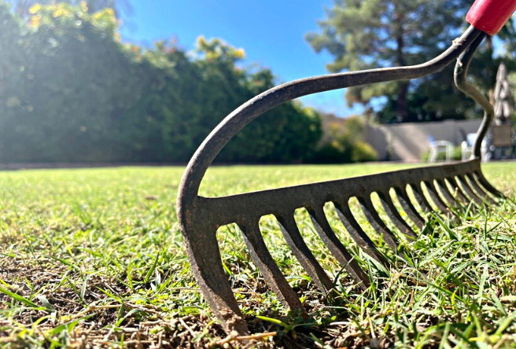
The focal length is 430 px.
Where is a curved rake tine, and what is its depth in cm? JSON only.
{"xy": [214, 281], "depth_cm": 30.0}
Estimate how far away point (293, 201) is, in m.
0.37
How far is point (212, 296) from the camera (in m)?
0.29
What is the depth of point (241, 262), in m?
0.43
